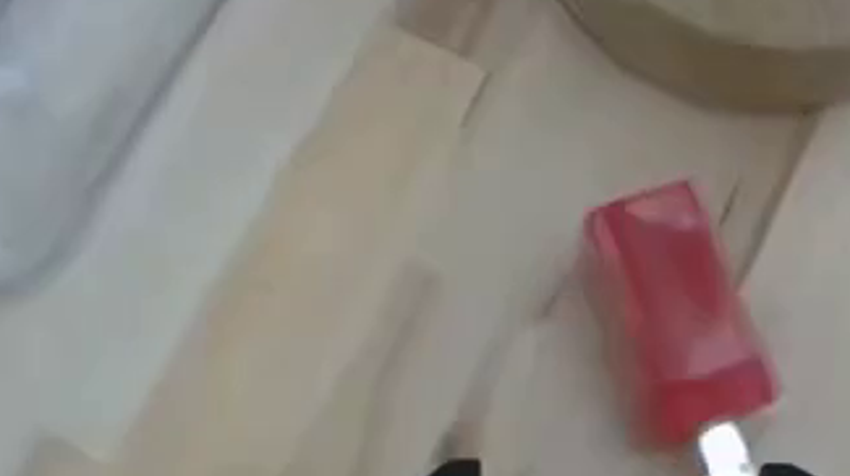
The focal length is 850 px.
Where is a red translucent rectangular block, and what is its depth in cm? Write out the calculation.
Pixel: (689, 357)
Opposite edges: (636, 194), (713, 425)
Size in the image = √((713 - 636)² + (425 - 194)²) = 243 px
Real size ≈ 5.6 cm
Depth = focal length × real size / size in the image = 850 × 5.6 / 243 = 19.6 cm
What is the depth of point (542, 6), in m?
0.261
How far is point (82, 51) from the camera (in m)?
0.256
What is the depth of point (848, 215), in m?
0.247
